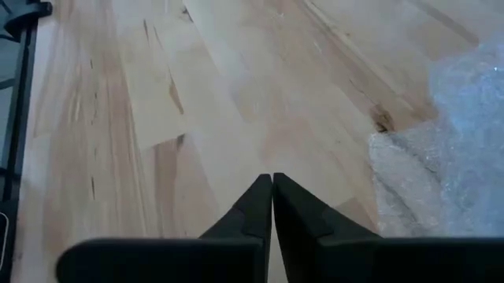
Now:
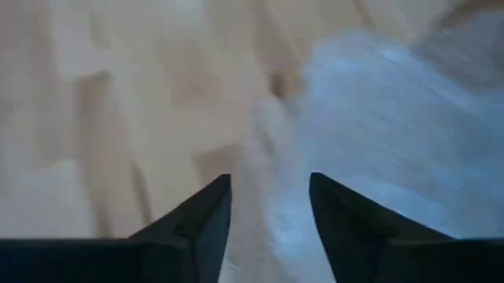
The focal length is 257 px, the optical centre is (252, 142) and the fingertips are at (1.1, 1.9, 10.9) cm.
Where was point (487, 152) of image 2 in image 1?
out of view
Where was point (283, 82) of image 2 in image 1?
[387, 116]
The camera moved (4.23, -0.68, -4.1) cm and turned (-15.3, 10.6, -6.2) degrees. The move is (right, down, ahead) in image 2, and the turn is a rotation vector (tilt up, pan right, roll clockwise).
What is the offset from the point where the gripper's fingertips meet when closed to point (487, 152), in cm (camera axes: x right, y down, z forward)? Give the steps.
In image 1: out of view, so can't triangulate
Depth by eye ≈ 23.6 cm
Right of the camera ≈ 21.9 cm
Down from the camera ≈ 0.9 cm
From the fingertips = (right, down, depth) - fingertips = (21.9, 0.9, 23.6) - (1.1, 1.9, 10.9) = (20.8, -1.0, 12.7) cm
Would closing now pinch that exact spot? no
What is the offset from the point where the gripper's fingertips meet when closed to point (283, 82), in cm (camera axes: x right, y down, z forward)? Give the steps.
In image 1: (387, 116)
Lens distortion: small
With the camera's turn undone = (387, 116) rotated by (15.3, -10.6, 6.2) degrees = (342, 60)
Shift in x = 342 - 283 = 59 px
Pixels from centre = 342 - 252 = 90 px
Depth = (focal length × move right - pixels from centre × move ahead) / shift = (257 × 4.23 - 90 × (-4.1)) / 59 = (1087.11 - (-369)) / 59 = 1456.11 / 59 = 24.7 cm
Right of the camera = (x - centre x) × depth / focal length = (283 - 252) × 24.7 / 257 = 3.0 cm
Down from the camera = (y - centre y) × depth / focal length = (82 - 142) × 24.7 / 257 = -5.8 cm
From the fingertips = (right, down, depth) - fingertips = (3.0, -5.8, 24.7) - (1.1, 1.9, 10.9) = (1.9, -7.7, 13.8) cm
Would closing now pinch that exact spot? no
